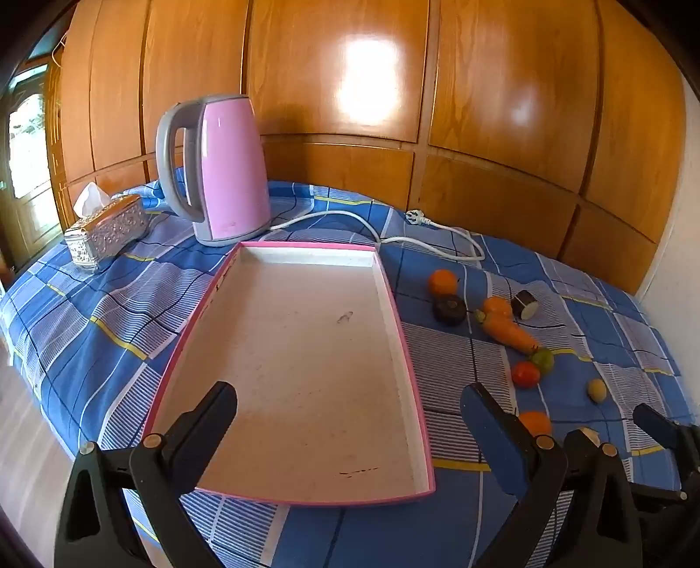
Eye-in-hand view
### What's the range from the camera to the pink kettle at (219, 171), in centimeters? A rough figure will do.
32 centimeters

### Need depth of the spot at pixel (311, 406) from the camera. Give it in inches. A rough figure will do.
8 inches

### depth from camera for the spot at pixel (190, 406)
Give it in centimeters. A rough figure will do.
17 centimeters

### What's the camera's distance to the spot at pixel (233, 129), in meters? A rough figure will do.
0.30 meters

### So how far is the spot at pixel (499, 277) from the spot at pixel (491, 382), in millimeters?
204 millimeters

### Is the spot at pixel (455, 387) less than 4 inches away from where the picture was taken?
No

